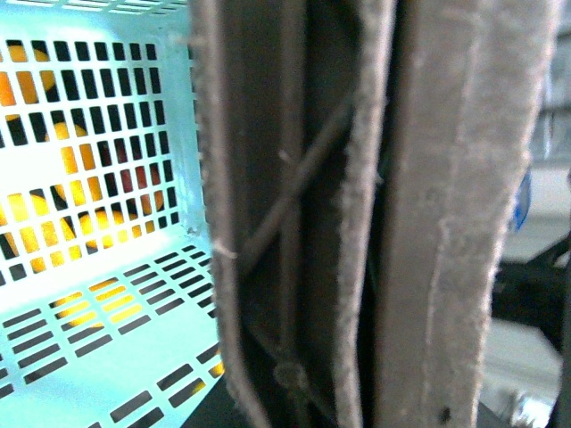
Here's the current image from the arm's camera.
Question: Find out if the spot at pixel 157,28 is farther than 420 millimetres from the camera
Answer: No

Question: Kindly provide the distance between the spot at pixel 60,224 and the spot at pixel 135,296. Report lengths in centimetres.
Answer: roughly 8.5 centimetres

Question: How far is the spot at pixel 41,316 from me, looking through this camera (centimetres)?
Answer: That's 27.6 centimetres.

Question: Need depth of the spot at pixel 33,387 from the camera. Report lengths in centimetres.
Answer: It's about 22.3 centimetres away.

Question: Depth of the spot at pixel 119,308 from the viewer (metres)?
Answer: It's about 0.285 metres away.

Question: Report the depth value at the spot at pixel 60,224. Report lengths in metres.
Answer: Approximately 0.292 metres.

